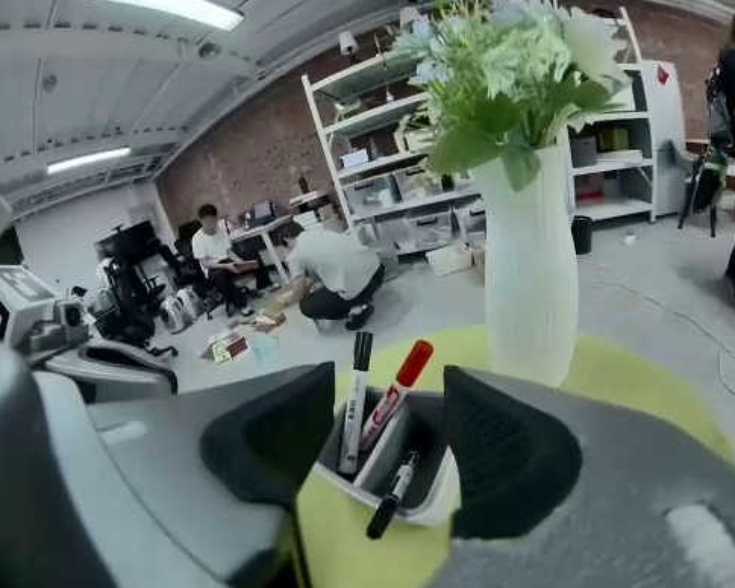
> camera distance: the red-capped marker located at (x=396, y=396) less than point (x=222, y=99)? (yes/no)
yes
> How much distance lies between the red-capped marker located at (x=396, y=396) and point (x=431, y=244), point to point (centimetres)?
Close to 183.8 centimetres.
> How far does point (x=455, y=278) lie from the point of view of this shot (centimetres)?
The camera is 167.8 centimetres from point (x=455, y=278).
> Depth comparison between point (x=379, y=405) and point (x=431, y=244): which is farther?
I think point (x=431, y=244).
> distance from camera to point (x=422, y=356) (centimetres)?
The camera is 17.4 centimetres from point (x=422, y=356).
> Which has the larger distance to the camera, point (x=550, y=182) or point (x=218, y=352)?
Farther: point (x=218, y=352)
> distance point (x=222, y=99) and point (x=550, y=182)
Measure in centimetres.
About 402.6 centimetres, straight-line.
